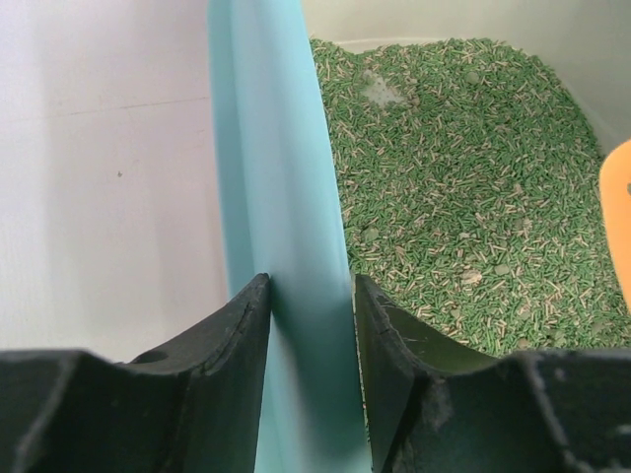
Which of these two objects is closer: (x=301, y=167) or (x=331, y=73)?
(x=301, y=167)

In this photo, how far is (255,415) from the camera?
11.1 cm

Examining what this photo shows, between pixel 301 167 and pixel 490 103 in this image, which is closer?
pixel 301 167

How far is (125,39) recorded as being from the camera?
0.306m

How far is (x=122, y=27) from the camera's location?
0.309 meters

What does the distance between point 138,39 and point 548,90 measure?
0.351 m

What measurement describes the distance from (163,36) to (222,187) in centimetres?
21.0

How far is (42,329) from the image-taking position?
0.237 meters

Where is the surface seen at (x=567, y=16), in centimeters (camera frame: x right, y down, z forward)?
(20.1, -17.8, 30.6)

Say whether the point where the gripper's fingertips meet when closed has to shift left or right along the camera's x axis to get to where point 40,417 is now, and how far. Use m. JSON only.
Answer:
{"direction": "left", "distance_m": 0.021}

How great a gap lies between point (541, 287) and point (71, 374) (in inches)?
12.20

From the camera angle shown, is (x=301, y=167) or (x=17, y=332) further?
(x=17, y=332)

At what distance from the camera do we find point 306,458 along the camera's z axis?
123mm

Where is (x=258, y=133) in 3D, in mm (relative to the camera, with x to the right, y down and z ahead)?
(-23, -40, 149)

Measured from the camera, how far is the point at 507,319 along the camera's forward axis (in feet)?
0.886

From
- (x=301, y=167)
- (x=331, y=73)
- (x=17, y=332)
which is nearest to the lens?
(x=301, y=167)

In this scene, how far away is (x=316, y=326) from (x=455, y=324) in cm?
17.5

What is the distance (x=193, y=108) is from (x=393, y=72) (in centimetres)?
17.0

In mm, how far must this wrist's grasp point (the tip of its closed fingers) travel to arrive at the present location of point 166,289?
146

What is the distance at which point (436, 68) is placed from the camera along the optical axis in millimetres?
334

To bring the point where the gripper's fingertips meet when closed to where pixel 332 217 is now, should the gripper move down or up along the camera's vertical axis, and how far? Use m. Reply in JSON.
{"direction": "up", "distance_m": 0.025}

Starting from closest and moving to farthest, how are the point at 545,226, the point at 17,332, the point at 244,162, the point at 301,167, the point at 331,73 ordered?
the point at 301,167, the point at 244,162, the point at 17,332, the point at 545,226, the point at 331,73

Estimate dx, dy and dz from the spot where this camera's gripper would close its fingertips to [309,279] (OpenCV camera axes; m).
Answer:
(-0.001, -0.006, -0.030)

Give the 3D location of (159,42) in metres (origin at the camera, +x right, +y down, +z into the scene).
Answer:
(-0.130, -0.159, 0.310)

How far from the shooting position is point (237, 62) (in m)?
0.181

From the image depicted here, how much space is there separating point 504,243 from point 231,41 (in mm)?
219

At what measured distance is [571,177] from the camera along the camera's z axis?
297mm
